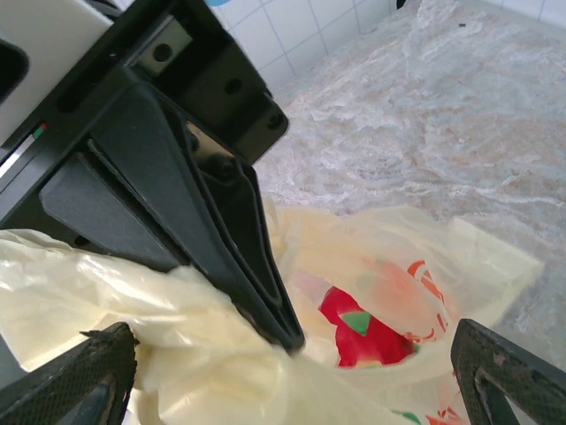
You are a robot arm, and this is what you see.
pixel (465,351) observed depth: 8.7 cm
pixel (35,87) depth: 9.6 cm
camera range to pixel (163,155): 9.0 cm
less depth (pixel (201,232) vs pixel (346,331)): pixel (201,232)
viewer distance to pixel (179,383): 8.7 cm
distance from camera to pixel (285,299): 10.6 cm
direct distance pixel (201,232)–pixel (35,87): 6.4 cm
